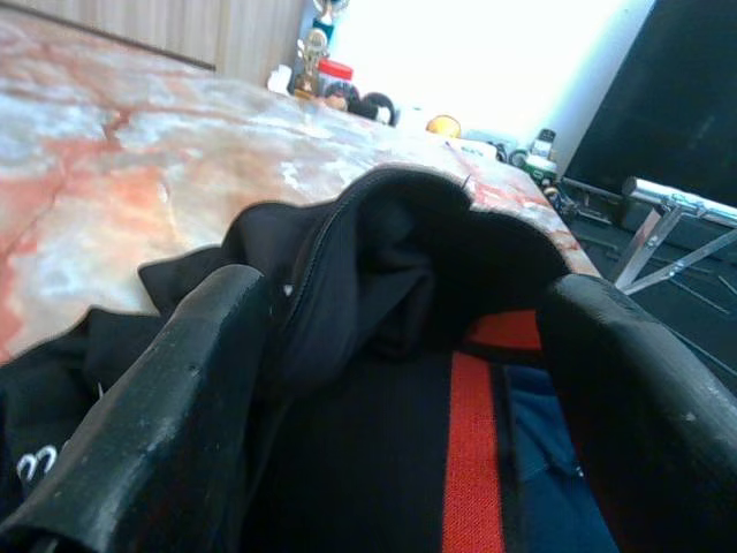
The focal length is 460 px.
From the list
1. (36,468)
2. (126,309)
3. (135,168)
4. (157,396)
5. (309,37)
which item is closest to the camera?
(157,396)

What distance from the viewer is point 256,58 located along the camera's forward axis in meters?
0.97

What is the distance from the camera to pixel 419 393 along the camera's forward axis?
164 millimetres

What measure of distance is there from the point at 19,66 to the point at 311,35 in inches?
32.95

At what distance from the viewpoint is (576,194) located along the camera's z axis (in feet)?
4.18

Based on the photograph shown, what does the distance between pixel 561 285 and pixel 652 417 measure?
35 mm

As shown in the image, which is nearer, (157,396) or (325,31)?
(157,396)

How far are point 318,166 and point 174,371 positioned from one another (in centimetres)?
40.5

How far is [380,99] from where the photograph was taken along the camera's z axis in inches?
49.93

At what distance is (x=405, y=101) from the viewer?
52.77 inches

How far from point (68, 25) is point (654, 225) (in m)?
0.97

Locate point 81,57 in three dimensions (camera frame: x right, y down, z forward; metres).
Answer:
(-0.346, -0.268, 0.550)

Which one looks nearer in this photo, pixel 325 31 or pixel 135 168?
pixel 135 168

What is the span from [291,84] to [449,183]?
122.5 centimetres

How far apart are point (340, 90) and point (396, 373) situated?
115.6 centimetres

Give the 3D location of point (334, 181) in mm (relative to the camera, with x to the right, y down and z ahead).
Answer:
(-32, -90, 427)

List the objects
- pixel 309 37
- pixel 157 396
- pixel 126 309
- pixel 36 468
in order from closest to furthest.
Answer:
pixel 157 396
pixel 36 468
pixel 126 309
pixel 309 37

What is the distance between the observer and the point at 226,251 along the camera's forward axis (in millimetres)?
207

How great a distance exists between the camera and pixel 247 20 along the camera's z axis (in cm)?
87.0

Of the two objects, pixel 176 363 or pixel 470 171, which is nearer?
pixel 176 363

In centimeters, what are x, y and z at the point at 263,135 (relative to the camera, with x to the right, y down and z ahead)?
(-11.1, -15.1, 48.3)

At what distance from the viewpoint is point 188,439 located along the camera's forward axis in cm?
5.9

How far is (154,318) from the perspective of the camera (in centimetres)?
17.8
